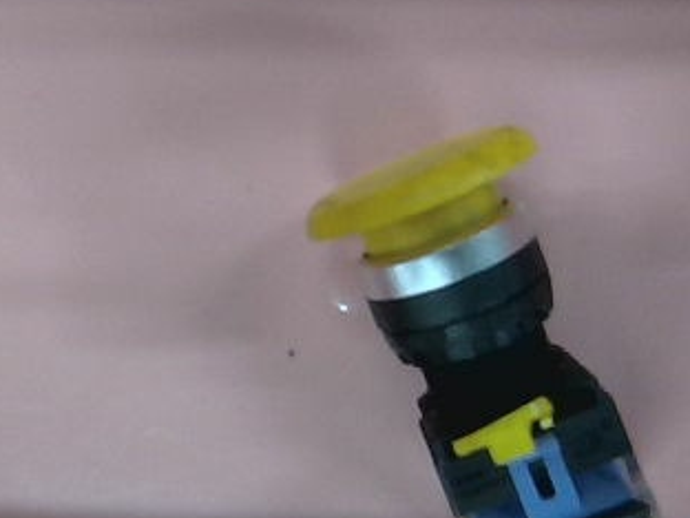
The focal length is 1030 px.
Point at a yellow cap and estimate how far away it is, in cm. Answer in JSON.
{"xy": [432, 198], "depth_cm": 15.0}
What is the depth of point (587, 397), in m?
0.157
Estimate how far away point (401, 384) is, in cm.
19.4
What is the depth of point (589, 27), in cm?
18.1
